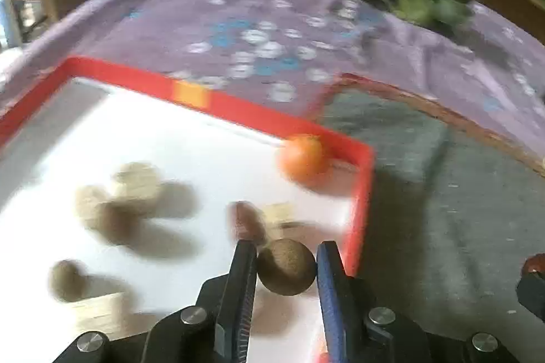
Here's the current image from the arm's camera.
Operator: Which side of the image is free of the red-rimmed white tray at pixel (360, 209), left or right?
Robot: left
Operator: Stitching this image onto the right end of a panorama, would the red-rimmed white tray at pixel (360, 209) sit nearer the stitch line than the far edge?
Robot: no
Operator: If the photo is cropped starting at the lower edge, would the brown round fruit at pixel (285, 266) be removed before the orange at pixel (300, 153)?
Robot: yes
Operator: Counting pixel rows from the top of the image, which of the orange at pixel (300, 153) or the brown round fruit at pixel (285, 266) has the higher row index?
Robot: the brown round fruit
